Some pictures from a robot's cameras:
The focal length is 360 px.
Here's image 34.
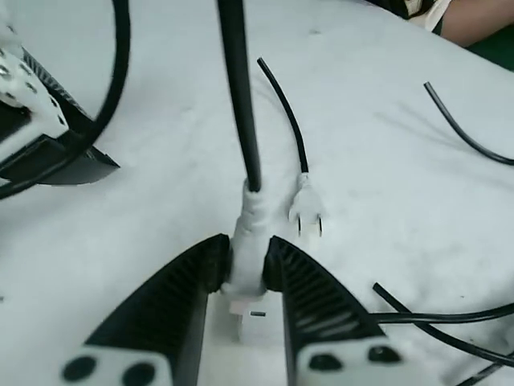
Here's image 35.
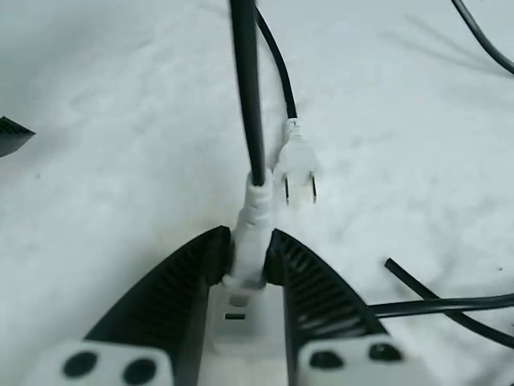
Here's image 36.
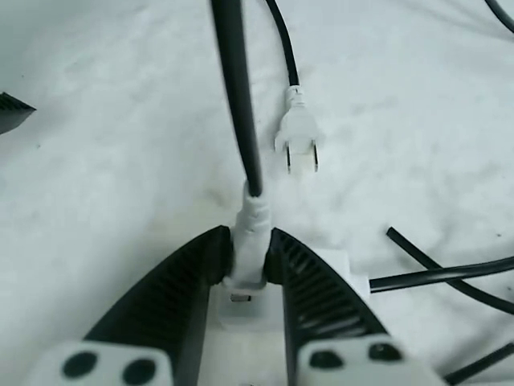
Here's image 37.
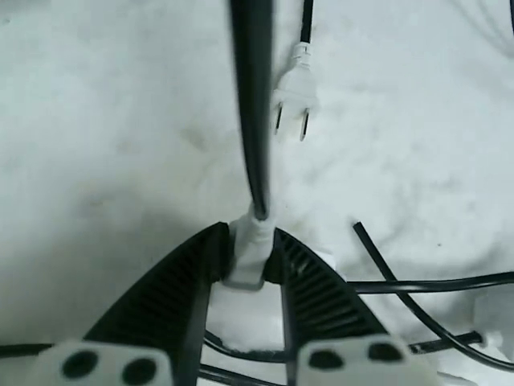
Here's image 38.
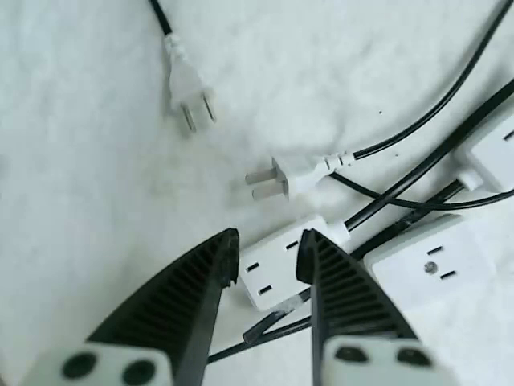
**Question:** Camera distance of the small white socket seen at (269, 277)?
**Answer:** Approx. 17.3 centimetres.

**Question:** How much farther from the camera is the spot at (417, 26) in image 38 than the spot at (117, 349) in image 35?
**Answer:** 10.8 centimetres.

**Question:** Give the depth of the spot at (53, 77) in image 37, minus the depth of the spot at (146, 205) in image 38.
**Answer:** -6.3 centimetres.

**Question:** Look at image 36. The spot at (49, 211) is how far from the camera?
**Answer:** Approx. 16.4 centimetres.

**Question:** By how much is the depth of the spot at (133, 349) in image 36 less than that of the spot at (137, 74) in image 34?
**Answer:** 25.0 centimetres.

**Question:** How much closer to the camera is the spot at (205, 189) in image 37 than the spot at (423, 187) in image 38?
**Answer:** 3.7 centimetres.

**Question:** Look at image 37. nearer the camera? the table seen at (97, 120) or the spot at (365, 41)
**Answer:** The table seen at (97, 120).

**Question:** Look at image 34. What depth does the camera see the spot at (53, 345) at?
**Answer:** Approx. 17.6 centimetres.

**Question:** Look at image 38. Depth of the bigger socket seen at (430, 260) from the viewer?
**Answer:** Approx. 16.1 centimetres.

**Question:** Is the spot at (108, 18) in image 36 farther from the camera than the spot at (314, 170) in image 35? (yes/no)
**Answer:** Yes.

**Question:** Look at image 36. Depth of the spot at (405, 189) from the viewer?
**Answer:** Approx. 17.3 centimetres.

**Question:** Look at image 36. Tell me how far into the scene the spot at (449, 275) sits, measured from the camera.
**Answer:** Approx. 14.9 centimetres.

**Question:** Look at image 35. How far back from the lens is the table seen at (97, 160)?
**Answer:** Approx. 18.5 centimetres.

